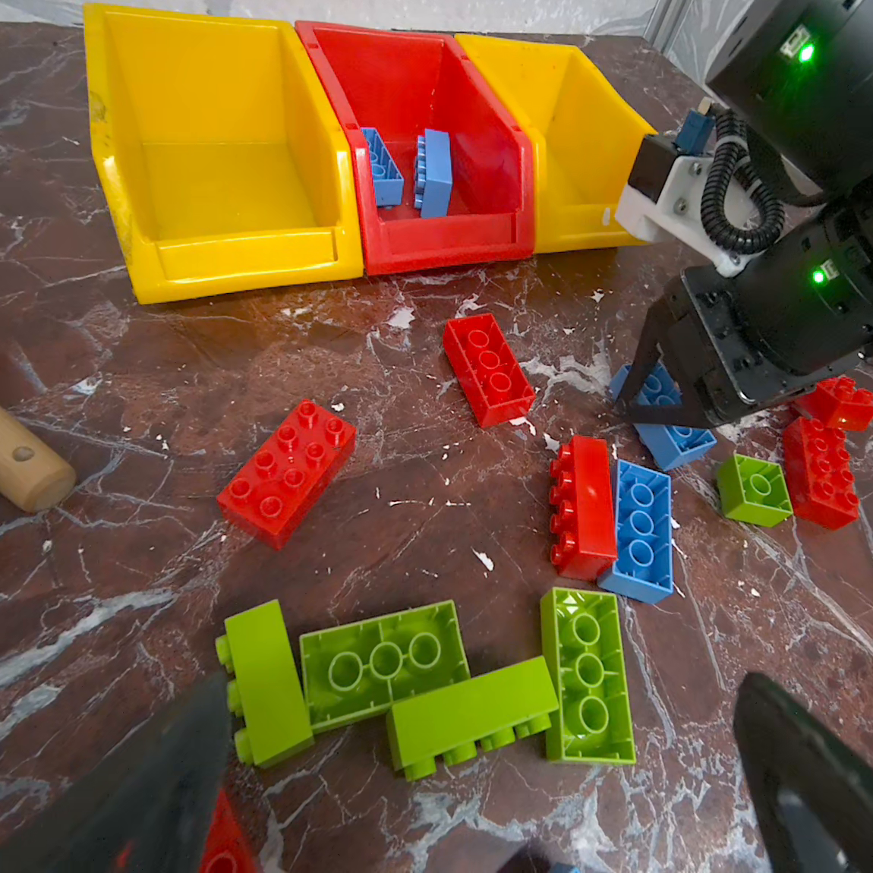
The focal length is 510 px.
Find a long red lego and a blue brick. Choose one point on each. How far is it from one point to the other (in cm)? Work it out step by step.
Long red lego: at (288, 472), depth ≈ 23.7 cm
Blue brick: at (642, 577), depth ≈ 26.5 cm
Gap in the image plane ≈ 18.1 cm
Depth gap = 26.5 - 23.7 = 2.8 cm
Distance = sqrt(gap in the image plane^2 + depth gap^2) = sqrt(18.1^2 + 2.8^2) = 18.3 cm
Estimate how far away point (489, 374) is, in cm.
30.3
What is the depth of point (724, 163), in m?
0.229
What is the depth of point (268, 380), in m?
0.287
